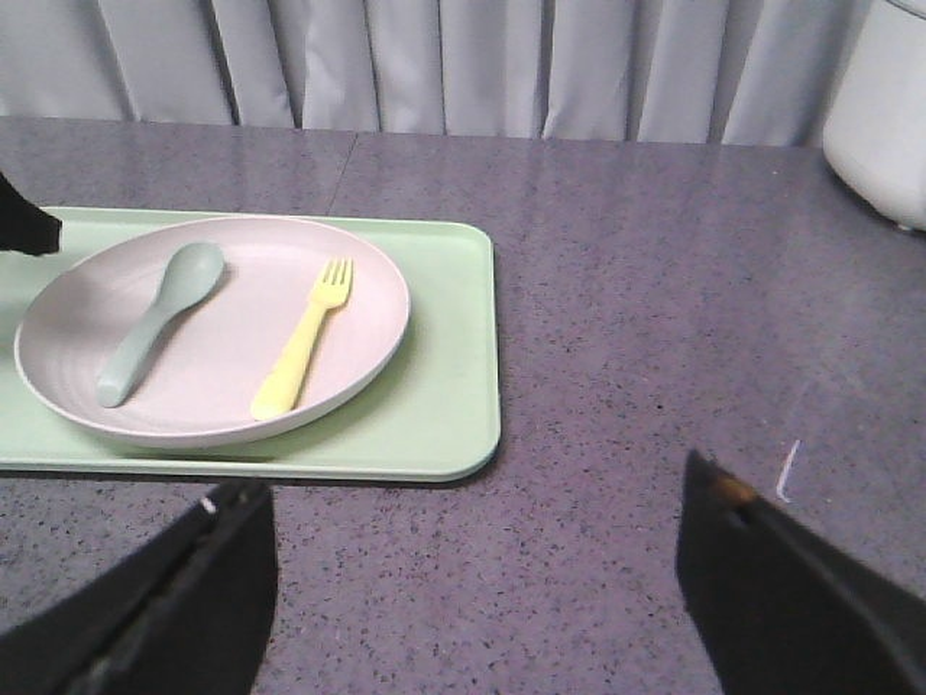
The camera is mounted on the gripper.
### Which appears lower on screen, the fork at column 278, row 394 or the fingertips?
The fingertips.

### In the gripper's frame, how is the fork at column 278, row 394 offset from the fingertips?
Left: 11.0 cm, down: 10.9 cm and forward: 27.6 cm.

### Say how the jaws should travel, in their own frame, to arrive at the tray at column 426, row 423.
Left: 2.3 cm, down: 11.8 cm and forward: 25.7 cm.

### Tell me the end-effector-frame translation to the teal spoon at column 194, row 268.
Left: 19.3 cm, down: 6.6 cm and forward: 39.2 cm.

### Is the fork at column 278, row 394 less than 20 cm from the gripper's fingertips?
Nope.

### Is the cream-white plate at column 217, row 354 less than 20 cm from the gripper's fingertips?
Nope.

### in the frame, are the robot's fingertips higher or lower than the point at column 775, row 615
Higher.

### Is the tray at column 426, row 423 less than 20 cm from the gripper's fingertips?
Nope.

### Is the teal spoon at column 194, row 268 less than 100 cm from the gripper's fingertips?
Yep.

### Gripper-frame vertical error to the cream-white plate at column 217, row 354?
Down: 9.8 cm.

